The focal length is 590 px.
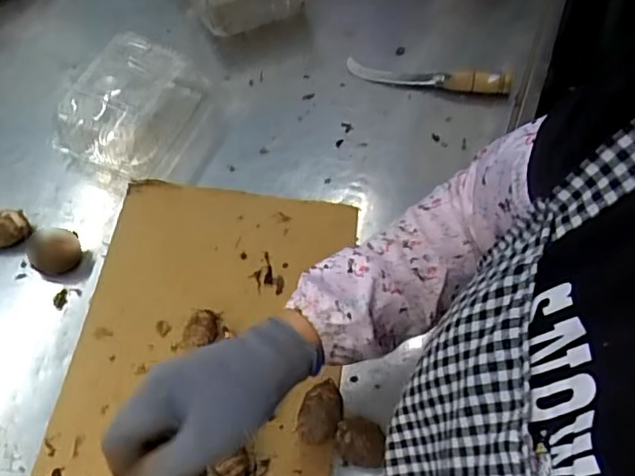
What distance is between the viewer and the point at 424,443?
13.76 inches

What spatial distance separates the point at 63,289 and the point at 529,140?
501mm

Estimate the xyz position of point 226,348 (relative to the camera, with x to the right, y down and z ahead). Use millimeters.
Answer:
(-58, 70, 373)

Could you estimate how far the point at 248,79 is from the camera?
77.1 centimetres

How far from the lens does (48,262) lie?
646 millimetres

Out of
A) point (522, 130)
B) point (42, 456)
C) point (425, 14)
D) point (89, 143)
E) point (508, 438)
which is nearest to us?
point (508, 438)

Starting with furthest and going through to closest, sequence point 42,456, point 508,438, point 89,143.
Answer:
point 89,143 > point 42,456 > point 508,438

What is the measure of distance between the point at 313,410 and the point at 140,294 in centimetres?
22.9

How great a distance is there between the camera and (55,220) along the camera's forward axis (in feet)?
2.25

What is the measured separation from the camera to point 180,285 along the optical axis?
0.63 metres

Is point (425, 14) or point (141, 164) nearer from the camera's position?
point (141, 164)

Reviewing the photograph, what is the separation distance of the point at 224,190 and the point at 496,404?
0.47 m

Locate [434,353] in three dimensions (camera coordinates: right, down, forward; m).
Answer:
(0.067, 0.067, 0.338)

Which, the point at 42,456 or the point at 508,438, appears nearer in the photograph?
the point at 508,438

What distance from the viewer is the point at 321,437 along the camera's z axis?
20.78 inches

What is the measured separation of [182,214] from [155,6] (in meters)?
0.43

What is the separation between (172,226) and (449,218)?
35.5 centimetres

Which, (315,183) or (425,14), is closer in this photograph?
(315,183)

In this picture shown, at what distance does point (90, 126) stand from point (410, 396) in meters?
0.49

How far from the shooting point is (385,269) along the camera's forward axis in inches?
16.32

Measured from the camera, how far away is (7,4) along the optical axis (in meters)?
0.88

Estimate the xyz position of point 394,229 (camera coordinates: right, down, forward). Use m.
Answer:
(0.057, -0.006, 0.436)

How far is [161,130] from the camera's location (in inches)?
28.63
